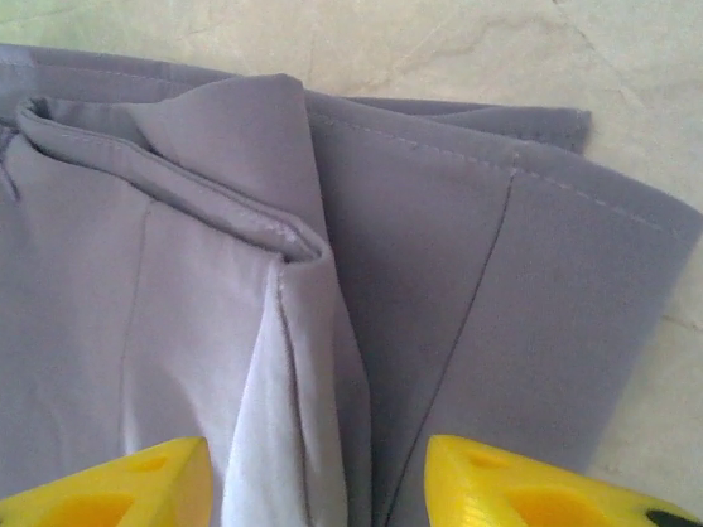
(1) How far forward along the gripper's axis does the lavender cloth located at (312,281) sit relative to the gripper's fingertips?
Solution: 28 mm.
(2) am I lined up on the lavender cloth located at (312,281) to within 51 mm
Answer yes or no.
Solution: Yes.
